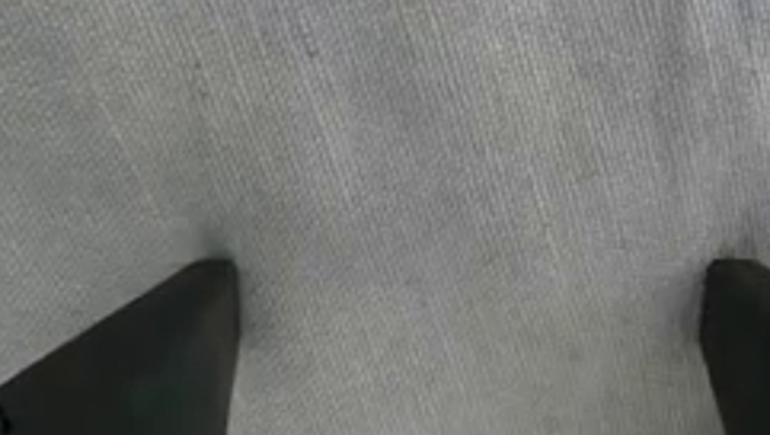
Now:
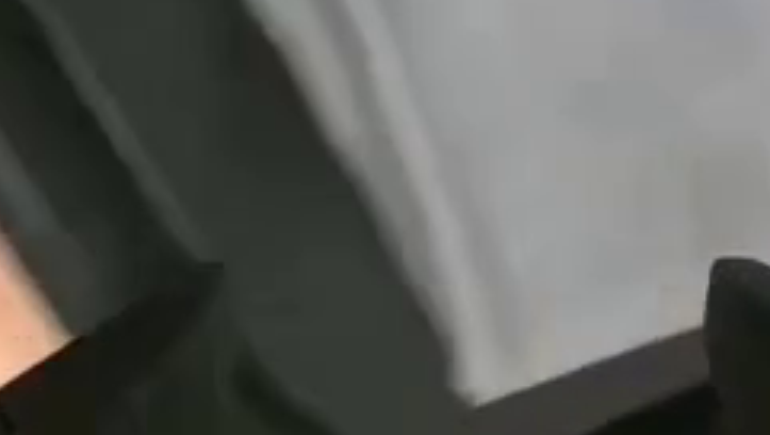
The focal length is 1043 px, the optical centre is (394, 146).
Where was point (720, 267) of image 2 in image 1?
on the gripper
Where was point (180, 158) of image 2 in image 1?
out of view
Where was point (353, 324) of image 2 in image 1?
out of view
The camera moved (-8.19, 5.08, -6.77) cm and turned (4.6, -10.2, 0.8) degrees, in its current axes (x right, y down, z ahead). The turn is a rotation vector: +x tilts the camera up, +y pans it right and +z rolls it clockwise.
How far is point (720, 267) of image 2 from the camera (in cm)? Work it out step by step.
In image 1: it moves with the camera, so can't triangulate
Estimated depth: about 10.5 cm
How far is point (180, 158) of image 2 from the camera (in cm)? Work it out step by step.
In image 1: out of view, so can't triangulate
Estimated depth: about 19.6 cm
